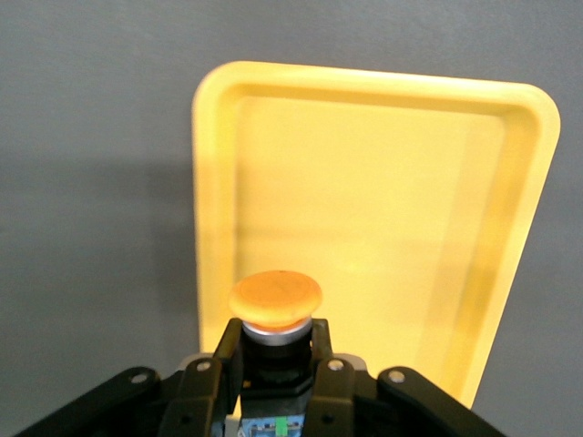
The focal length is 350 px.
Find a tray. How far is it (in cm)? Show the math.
Position in the image: (385, 186)
Opposite edges: (195, 181), (521, 250)
Size in the image = sqrt((521 - 195)**2 + (250 - 181)**2) = 333 px
Physical size ~ 26.6 cm
Distance = focal length * physical size / size in the image = 350 * 26.6 / 333 = 28.0 cm
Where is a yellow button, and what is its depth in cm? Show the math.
Position in the image: (276, 299)
Opposite edges: (230, 300), (321, 300)
Size in the image = 321 - 230 = 91 px
Physical size ~ 3.7 cm
Distance = focal length * physical size / size in the image = 350 * 3.7 / 91 = 14.2 cm
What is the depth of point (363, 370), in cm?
12.5
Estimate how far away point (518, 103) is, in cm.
24.6
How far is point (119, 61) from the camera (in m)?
0.27
